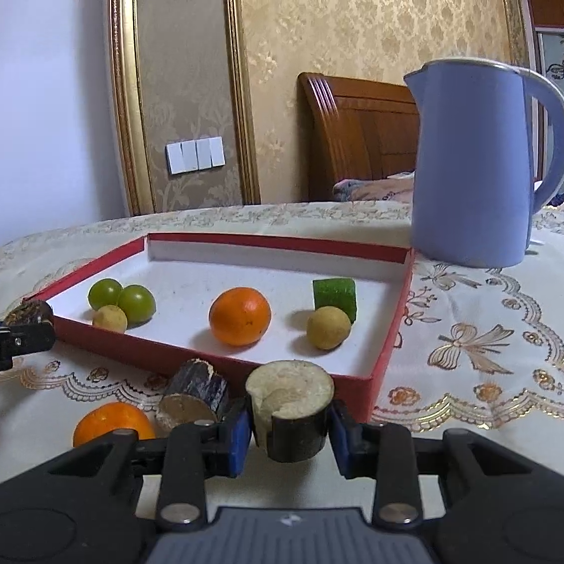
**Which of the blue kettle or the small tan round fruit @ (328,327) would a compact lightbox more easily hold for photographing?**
The small tan round fruit.

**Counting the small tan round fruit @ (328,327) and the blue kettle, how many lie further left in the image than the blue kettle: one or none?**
One.

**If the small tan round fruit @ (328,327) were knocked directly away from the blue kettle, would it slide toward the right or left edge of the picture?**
Left.

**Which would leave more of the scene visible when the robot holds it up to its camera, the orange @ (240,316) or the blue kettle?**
The orange.

